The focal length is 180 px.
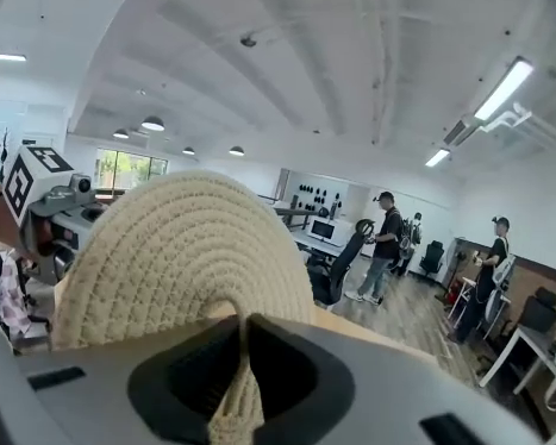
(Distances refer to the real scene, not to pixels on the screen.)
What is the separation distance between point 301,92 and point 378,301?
4.47 metres

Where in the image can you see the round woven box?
(180,256)

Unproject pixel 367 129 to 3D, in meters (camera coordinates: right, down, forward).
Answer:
(2.530, -2.559, 4.580)

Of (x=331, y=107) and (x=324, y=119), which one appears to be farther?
(x=324, y=119)

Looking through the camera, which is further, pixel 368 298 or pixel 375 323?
pixel 368 298

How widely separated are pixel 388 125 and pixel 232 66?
12.257ft

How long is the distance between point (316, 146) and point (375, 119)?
7.397 feet

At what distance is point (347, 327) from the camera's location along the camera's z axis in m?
0.64

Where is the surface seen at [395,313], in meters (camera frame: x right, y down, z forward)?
(1.807, 1.320, 2.351)

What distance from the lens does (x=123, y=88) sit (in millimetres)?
3041

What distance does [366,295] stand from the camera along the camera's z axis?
2.69m

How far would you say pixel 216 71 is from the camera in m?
3.09

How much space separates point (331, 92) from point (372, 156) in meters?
2.55

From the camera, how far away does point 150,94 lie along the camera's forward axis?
3.60 meters

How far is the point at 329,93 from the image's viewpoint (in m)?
3.46

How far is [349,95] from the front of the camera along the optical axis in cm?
336.3

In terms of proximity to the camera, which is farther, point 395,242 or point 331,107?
point 331,107

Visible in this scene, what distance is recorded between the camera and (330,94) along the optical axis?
11.466 ft
